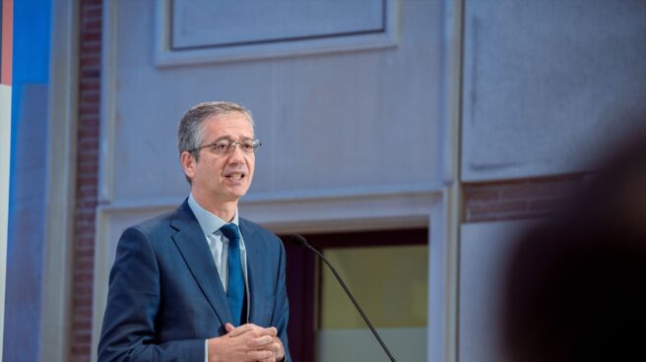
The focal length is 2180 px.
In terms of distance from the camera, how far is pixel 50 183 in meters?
12.2

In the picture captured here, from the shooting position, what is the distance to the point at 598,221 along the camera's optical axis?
46.6 inches

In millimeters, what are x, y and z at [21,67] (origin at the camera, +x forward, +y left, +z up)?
(12206, 1687, 636)

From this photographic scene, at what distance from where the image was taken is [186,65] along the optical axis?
12107 mm

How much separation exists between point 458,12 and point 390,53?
1.58 feet

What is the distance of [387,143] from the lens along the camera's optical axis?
11368 mm

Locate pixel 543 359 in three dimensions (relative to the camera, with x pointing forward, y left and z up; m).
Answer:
(1.20, -0.12, -0.10)

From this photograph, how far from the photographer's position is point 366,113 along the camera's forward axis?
452 inches

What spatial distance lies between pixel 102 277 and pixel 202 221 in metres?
7.09

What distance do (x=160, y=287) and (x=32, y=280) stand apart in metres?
7.42

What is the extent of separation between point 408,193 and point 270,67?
46.6 inches

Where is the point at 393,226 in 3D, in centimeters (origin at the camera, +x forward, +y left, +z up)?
(1147, -37, -24)

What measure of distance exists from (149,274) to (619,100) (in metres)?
6.02

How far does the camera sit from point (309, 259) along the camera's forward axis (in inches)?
471

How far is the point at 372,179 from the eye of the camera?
11.4m

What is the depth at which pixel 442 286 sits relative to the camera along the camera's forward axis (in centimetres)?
1103

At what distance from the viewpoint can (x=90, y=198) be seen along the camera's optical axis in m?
12.3

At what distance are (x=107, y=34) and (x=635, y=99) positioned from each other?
10.8 ft
